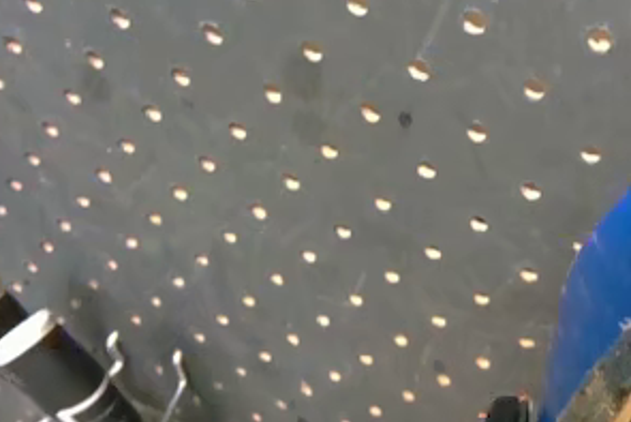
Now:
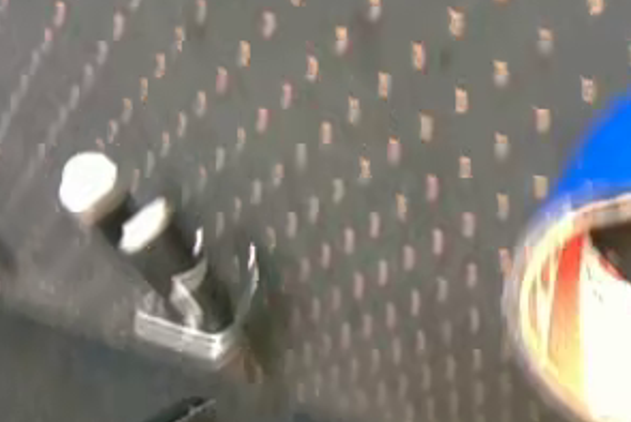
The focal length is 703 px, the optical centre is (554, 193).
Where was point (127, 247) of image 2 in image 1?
out of view
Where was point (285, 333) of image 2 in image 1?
out of view
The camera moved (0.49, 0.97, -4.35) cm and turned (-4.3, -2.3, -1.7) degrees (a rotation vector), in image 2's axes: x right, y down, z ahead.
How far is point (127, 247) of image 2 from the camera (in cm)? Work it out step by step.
In image 1: out of view, so can't triangulate
Depth ≈ 23.0 cm
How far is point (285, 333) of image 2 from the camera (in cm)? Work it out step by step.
In image 1: out of view, so can't triangulate
Depth ≈ 32.5 cm
